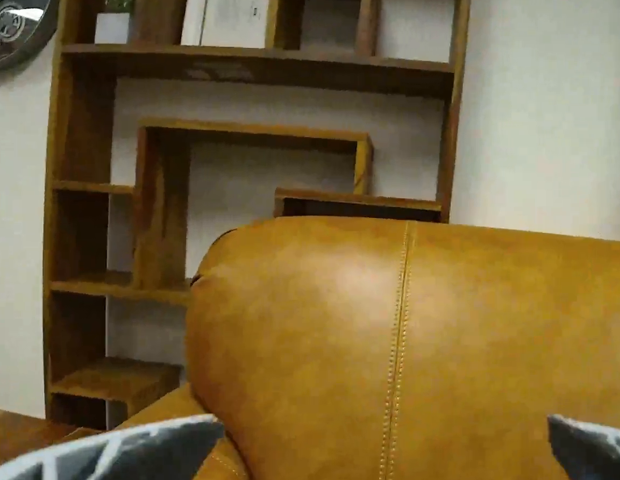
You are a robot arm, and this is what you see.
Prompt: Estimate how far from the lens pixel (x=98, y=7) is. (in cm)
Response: 159.7 centimetres or so.

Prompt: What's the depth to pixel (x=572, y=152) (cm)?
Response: 150.5 centimetres from the camera.

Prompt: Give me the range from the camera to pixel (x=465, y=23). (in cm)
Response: Roughly 129.1 centimetres from the viewpoint.

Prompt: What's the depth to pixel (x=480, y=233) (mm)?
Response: 646 millimetres or so.

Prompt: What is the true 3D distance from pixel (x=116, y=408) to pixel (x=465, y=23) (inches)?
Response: approx 60.7 inches

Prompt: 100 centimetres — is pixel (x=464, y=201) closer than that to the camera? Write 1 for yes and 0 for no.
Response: 0

